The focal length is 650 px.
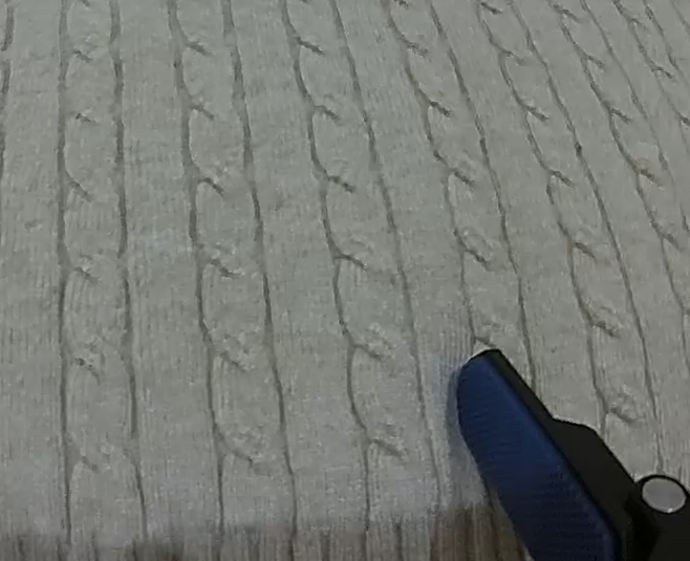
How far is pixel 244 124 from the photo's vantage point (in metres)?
0.137

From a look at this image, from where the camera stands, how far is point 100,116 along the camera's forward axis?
0.428 feet

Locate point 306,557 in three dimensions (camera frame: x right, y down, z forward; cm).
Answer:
(-0.4, 4.9, 10.7)

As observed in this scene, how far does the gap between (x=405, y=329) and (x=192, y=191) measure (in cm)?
5.1

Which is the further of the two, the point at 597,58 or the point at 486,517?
the point at 597,58

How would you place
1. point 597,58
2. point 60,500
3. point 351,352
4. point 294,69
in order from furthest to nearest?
point 597,58 > point 294,69 > point 351,352 > point 60,500

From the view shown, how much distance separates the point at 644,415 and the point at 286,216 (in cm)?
8.9

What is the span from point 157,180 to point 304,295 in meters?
0.039

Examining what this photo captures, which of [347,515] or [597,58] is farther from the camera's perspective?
[597,58]

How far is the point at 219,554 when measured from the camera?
0.103 meters

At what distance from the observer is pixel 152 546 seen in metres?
0.101

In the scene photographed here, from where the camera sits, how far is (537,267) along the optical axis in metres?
0.137

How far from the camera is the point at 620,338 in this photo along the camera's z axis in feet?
0.438

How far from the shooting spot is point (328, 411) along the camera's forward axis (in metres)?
0.117

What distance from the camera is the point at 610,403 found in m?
0.127

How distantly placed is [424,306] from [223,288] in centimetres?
3.9

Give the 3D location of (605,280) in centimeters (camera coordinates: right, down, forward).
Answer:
(6.0, 0.2, 13.8)

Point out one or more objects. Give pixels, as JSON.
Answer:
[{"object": "beige cable-knit sweater", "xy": [197, 88]}]
